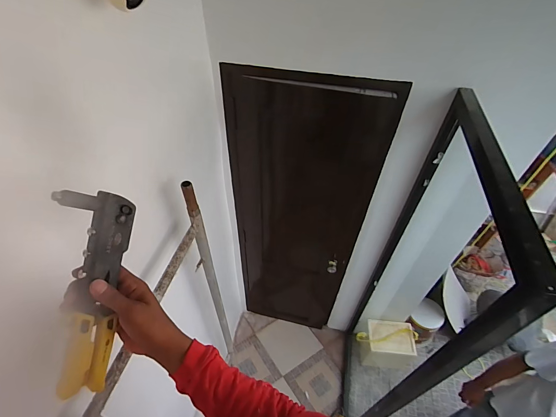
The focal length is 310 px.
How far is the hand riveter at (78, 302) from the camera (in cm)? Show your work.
Edges: (91, 195), (95, 393)
Physical size ≈ 23.7 cm
Size in the image = √((95 − 91)² + (393 − 195)²) = 198 px
Distance from the camera = focal length × physical size / size in the image = 310 × 23.7 / 198 = 37.1 cm
